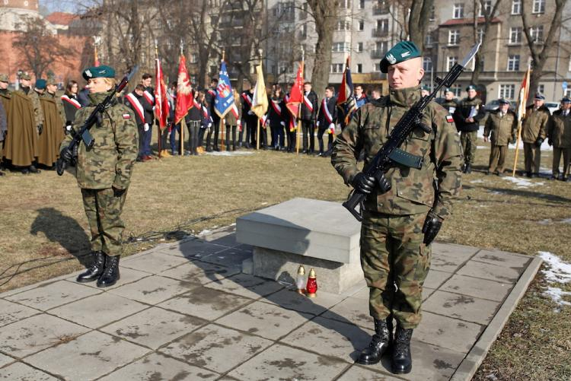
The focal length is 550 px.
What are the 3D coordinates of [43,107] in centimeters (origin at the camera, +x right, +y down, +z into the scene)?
(-577, -197, 1312)

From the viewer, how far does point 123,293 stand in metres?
5.30

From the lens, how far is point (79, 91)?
15.0 meters

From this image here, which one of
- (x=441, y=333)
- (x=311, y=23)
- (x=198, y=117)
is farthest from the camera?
(x=311, y=23)

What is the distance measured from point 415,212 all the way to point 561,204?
8.13 metres

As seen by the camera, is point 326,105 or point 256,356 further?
point 326,105

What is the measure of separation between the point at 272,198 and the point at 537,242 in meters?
4.62

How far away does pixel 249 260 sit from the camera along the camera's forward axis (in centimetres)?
595

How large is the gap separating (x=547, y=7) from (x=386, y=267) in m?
64.8

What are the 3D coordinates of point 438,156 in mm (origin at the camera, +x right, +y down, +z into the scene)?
(1027, -229, 3689)

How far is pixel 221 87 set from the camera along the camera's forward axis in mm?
17234

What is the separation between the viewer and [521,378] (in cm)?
390

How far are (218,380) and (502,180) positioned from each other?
1142 cm

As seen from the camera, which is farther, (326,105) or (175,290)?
(326,105)

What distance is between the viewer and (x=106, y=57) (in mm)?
35562

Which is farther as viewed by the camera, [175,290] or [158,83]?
[158,83]

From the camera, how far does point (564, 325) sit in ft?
15.8

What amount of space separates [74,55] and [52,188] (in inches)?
2509

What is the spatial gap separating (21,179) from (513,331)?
10.5 metres

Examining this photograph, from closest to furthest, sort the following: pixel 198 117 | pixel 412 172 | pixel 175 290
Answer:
1. pixel 412 172
2. pixel 175 290
3. pixel 198 117

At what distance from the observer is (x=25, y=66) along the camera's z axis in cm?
6631

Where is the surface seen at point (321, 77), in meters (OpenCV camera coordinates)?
(1.51, -4.70, 23.02)

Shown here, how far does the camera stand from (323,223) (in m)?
5.59
